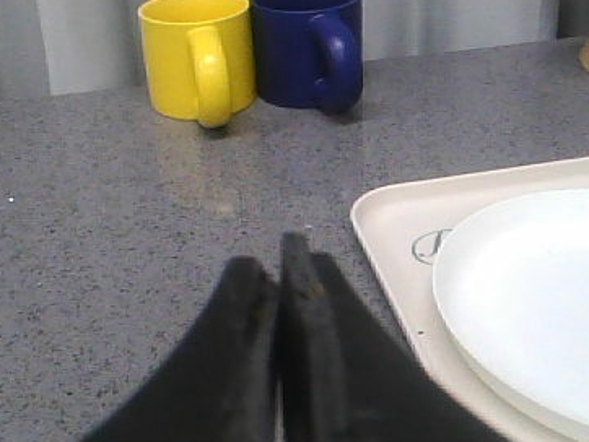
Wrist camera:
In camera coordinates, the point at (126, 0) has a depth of 26.3 inches.
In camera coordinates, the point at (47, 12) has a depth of 25.1 inches.
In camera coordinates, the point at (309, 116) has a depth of 24.1 inches.
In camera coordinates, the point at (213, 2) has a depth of 25.3 inches.
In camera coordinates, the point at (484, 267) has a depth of 16.7 inches.
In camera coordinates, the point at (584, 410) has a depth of 13.6 inches.
